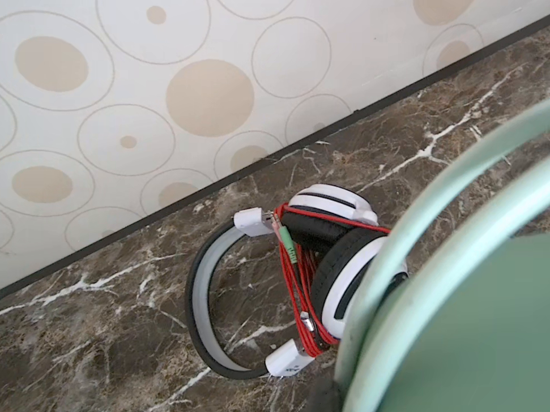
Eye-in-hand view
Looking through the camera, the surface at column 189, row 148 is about 54 centimetres away.
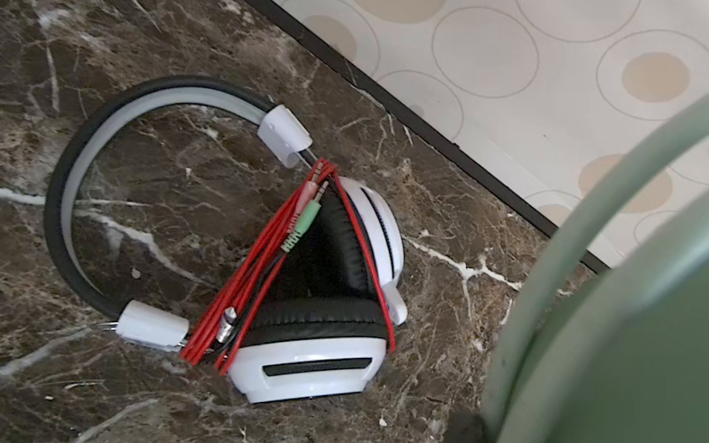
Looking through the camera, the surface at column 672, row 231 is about 6 centimetres away.
